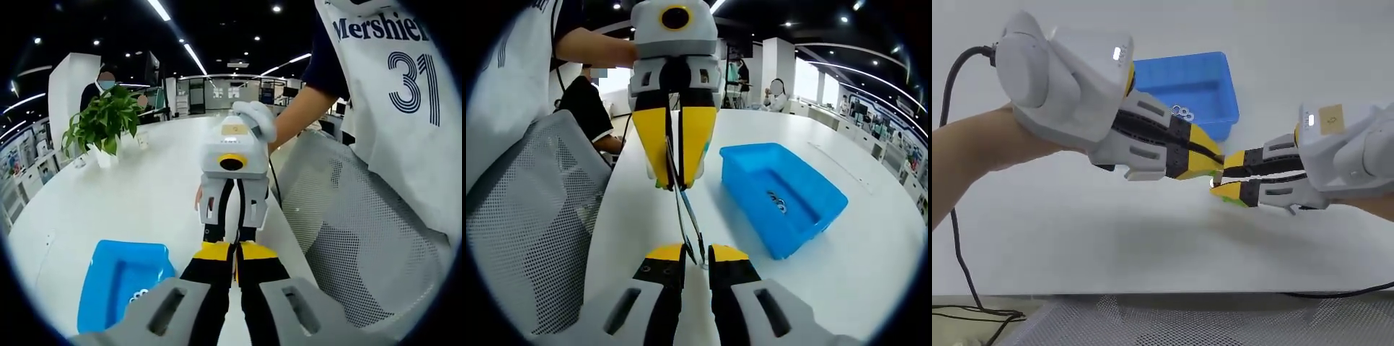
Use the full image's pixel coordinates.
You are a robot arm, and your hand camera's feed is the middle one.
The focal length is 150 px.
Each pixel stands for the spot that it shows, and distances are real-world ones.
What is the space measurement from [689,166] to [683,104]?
0.042 metres

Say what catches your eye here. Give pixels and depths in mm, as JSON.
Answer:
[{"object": "container", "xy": [751, 212], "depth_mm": 167}]

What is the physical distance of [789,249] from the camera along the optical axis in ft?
0.360

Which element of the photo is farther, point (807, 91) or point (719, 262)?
point (807, 91)

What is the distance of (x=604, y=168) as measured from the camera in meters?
0.255

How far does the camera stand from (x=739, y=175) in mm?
181

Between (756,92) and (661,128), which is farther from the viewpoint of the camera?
(756,92)

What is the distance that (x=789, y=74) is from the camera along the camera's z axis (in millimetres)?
2885

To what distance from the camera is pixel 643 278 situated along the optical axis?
0.061 meters

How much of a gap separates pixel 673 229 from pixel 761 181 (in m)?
0.158

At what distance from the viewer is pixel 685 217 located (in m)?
0.182

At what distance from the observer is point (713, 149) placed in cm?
33.4

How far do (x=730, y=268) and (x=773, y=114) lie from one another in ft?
2.914

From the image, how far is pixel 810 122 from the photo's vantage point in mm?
719

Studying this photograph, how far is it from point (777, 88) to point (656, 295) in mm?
2515

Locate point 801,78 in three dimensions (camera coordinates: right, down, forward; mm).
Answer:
(3255, -3084, 3244)

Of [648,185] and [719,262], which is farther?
[648,185]

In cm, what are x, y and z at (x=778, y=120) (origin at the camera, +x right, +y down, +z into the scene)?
(38.6, -27.3, 62.8)
